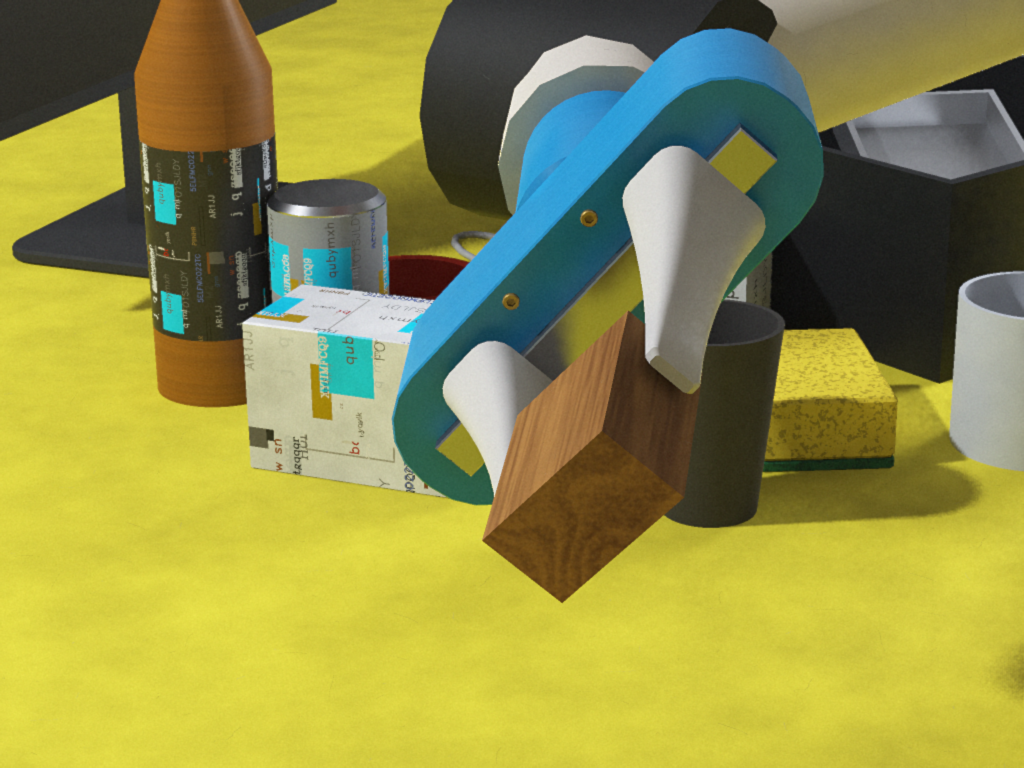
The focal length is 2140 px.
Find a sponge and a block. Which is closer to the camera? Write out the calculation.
Sponge: pixel (830, 406), depth ≈ 111.2 cm
Block: pixel (592, 463), depth ≈ 49.2 cm
Compare the depths: 49.2 < 111.2
Closer to the camera: block
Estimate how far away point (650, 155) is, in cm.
59.8
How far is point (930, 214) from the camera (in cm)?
121.8
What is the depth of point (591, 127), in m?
0.677
